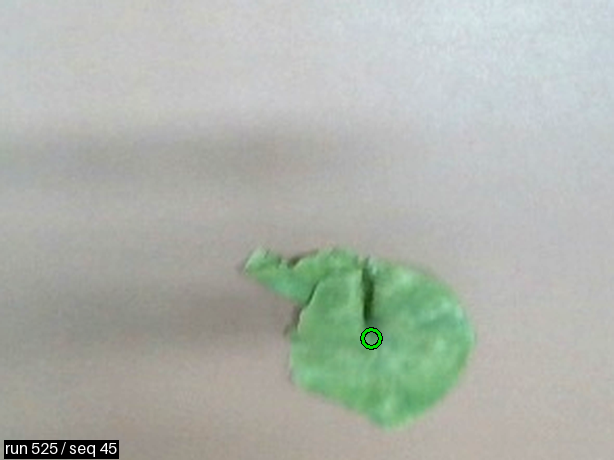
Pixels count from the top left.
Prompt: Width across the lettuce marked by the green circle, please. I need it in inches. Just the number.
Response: 3.7

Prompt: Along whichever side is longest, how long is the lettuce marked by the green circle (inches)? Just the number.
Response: 5.6

